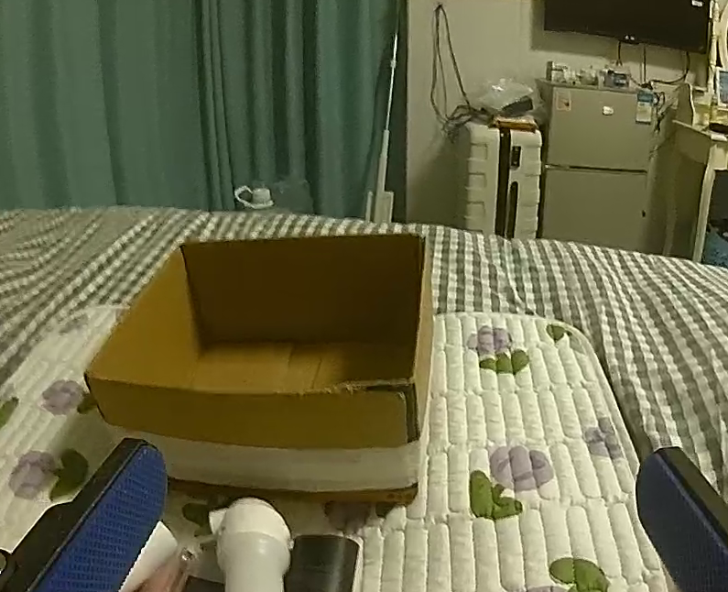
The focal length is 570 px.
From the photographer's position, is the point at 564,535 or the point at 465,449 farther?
the point at 465,449

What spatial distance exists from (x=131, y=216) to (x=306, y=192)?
172.3cm

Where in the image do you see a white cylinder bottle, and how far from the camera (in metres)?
[252, 573], 0.277 metres

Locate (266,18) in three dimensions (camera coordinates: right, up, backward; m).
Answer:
(-0.445, 1.204, -2.242)

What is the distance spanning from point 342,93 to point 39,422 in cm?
218.0

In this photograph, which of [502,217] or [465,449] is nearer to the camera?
[465,449]

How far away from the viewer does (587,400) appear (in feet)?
1.401

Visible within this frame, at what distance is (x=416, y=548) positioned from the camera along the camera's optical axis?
1.112ft

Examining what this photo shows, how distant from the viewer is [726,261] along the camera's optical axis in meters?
1.864

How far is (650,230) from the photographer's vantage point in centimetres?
217.6

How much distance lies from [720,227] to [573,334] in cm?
190.4

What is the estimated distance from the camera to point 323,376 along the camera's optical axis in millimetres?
488

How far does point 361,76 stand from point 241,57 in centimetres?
54.9

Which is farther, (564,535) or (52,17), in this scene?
(52,17)

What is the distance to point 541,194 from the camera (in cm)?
196.8

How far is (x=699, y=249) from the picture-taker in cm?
189.7

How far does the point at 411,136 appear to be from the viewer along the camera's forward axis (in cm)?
233.6

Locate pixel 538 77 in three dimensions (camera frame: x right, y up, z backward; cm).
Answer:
(71.2, 90.2, -213.2)
